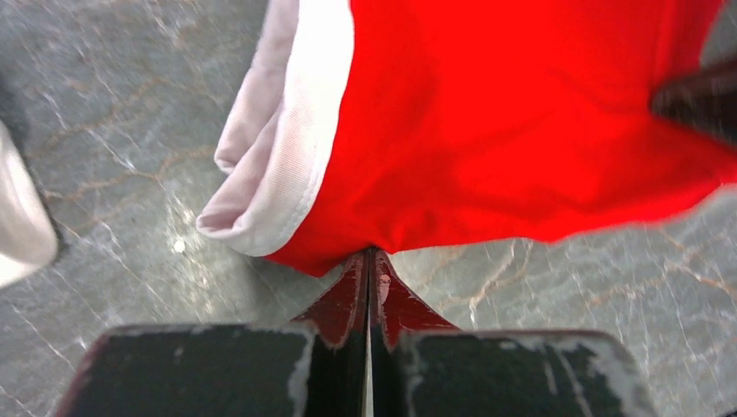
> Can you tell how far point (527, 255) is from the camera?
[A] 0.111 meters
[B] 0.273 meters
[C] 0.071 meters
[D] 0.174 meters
[D] 0.174 meters
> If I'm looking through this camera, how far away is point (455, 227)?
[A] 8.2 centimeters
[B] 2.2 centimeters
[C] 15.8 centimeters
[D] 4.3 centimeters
[C] 15.8 centimeters
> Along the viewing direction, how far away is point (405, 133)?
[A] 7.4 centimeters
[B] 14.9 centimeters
[B] 14.9 centimeters
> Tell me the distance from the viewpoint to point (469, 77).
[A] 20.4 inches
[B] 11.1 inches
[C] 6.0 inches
[C] 6.0 inches
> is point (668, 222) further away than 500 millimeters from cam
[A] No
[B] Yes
[A] No
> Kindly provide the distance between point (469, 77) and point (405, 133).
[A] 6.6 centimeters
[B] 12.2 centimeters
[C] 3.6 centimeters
[C] 3.6 centimeters
